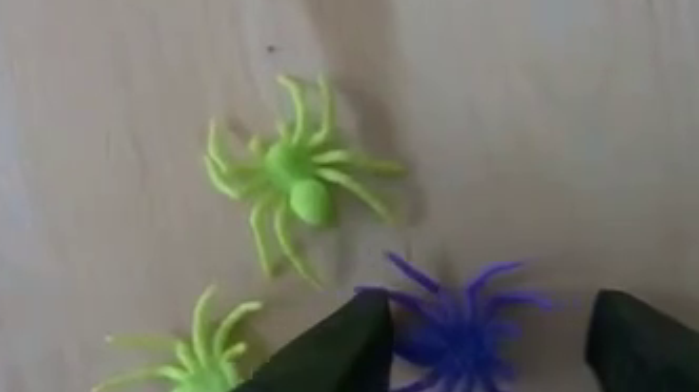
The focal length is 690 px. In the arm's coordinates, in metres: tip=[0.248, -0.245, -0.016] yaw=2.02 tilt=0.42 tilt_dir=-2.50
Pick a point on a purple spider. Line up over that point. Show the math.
Purple spider: at (460, 340)
Spot straight below the gripper: (505, 327)
Error right in the image ~ -0.007 m
Error up in the image ~ -0.001 m
Image right, in the arm's axes = (cos(yaw), sin(yaw)) = (cos(2.02), sin(2.02)) = (-0.434, 0.901)
Image up, in the arm's axes = (-sin(yaw), cos(yaw)) = (-0.901, -0.434)
Move = error right * image right + error up * image up = -0.007 * (-0.434, 0.901) + (-0.001) * (-0.901, -0.434) = (0.004, -0.006) m
Target = tip + move = (0.248, -0.245) + (0.004, -0.006) = (0.252, -0.251) m
Distance to move = sqrt(0.004**2 + (-0.006)**2) = 0.007 m
Lined up already (within 0.02 m)? 0.007 < 0.02, so yes
